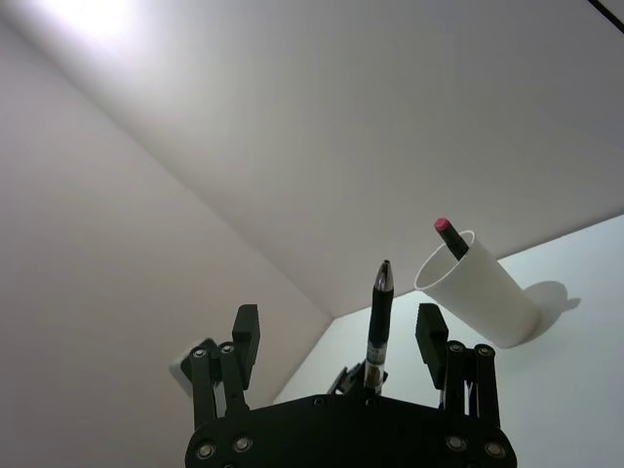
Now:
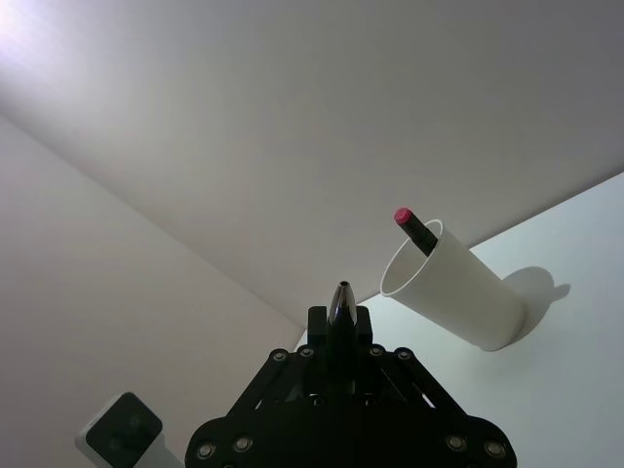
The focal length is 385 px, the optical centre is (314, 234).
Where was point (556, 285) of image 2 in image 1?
[569, 298]
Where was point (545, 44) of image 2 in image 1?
[583, 90]
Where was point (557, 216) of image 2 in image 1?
[580, 239]
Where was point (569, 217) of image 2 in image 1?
[591, 241]
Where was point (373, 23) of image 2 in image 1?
[434, 57]
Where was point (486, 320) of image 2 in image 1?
[503, 320]
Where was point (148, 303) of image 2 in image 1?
[194, 277]
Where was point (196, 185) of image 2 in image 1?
[251, 175]
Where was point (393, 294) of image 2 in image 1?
[425, 289]
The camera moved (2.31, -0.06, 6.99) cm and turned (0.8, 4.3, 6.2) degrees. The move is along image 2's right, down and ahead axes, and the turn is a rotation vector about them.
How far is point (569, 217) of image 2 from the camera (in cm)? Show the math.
Match in image 1: (591, 241)
Lens distortion: small
Without the rotation = (591, 241) rotated by (-0.8, -4.3, -6.2) degrees = (549, 219)
Disparity in x = 549 - 569 = -20 px
Pixels from centre = 549 - 314 = 235 px
Depth = (focal length × move right - pixels from centre × move ahead) / disparity = (385 × 2.31 - 235 × 6.99) / (-20) = (889.35 - 1642.65) / (-20) = -753.3 / (-20) = 37.7 cm
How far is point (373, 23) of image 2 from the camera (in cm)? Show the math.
Match in image 1: (434, 57)
Lens distortion: small
Without the rotation = (434, 57) rotated by (-0.8, -4.3, -6.2) degrees = (384, 57)
Disparity in y = 57 - 23 = 34 px
Pixels from centre = 57 - 234 = -177 px
Depth = (focal length × move down - pixels from centre × move ahead) / disparity = (385 × (-0.06) - (-177) × 6.99) / 34 = (-23.1 - (-1237.23)) / 34 = 1214.13 / 34 = 35.7 cm
